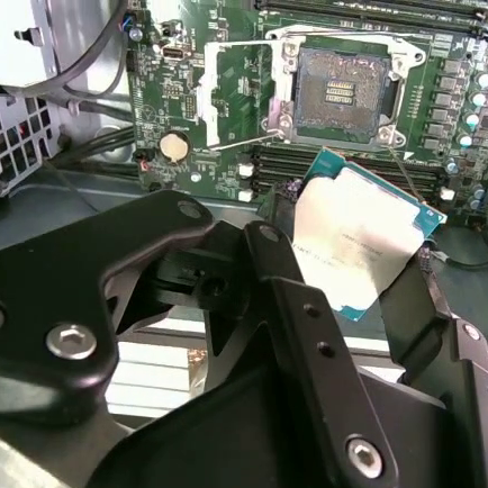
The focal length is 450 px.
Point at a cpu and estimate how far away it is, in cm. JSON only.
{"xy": [363, 231], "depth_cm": 14.6}
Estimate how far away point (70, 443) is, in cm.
6.2
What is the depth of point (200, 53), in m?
0.288
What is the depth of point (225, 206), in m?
0.344
